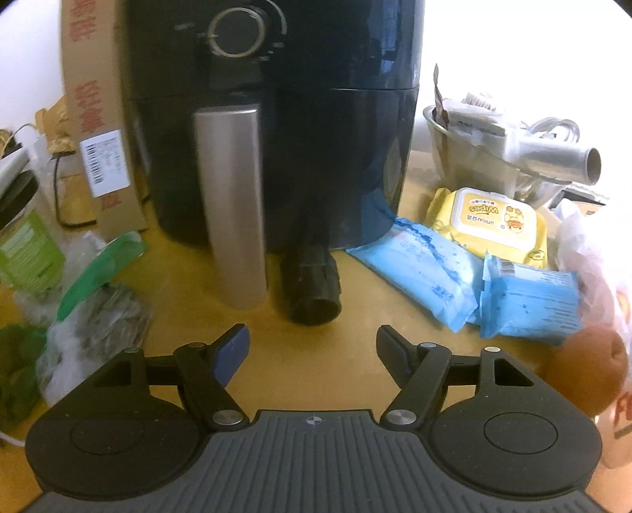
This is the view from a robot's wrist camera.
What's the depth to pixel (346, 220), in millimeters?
242 millimeters
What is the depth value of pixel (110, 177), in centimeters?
22.2 centimeters
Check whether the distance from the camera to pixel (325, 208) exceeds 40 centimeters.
no
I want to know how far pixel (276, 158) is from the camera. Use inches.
7.4 inches
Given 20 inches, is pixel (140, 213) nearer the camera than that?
yes
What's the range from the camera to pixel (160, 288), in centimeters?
23.6 centimeters
